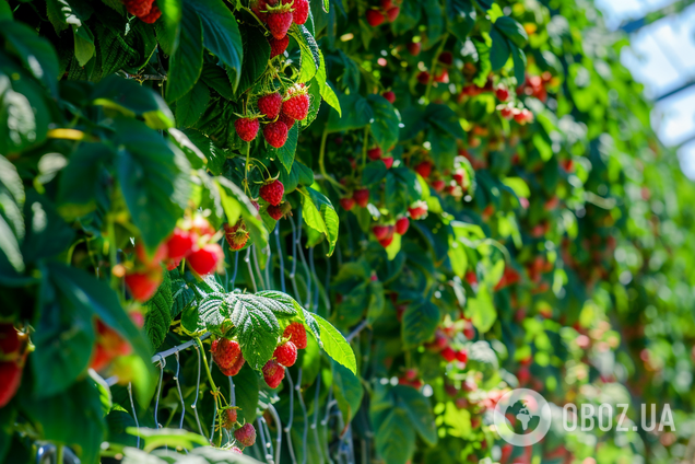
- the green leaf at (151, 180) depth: 57.6 cm
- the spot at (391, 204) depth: 101.0 cm
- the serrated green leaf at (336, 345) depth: 78.4 cm
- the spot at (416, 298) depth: 107.5 cm
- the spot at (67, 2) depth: 71.9 cm
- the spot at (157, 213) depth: 57.1 cm
